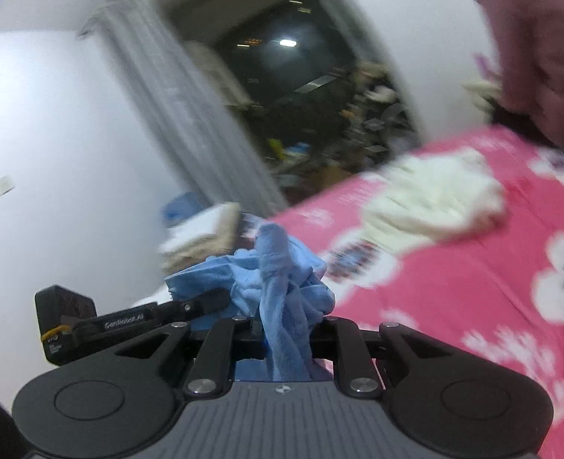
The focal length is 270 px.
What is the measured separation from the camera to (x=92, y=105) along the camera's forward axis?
4.752 feet

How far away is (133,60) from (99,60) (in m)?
0.43

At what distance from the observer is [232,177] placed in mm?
1810

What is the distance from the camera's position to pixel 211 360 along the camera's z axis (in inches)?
2.57

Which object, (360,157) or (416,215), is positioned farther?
(360,157)

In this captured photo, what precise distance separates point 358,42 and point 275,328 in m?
3.45

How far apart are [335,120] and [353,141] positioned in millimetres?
956

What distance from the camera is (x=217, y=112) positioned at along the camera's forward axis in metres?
1.66

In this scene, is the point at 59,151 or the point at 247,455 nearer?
the point at 247,455

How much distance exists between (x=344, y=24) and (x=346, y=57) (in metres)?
0.45

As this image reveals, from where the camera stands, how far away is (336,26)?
102.45 inches

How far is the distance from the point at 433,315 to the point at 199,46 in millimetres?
3287

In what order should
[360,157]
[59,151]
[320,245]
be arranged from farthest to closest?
[360,157] → [59,151] → [320,245]

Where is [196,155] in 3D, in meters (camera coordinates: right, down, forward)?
(-0.592, -0.517, 1.797)

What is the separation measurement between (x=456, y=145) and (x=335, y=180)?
196.9 cm

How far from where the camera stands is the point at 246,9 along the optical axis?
2.47 m

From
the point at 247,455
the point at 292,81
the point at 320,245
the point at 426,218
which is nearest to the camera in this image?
the point at 247,455

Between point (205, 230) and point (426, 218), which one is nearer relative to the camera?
point (426, 218)

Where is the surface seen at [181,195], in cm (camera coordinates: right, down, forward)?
(-70.2, -23.9, 182.2)

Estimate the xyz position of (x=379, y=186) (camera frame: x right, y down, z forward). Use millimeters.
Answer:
(288, -131, 778)

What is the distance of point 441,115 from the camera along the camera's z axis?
4.728 feet

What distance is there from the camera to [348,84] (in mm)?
2858

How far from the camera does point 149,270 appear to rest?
156.2cm
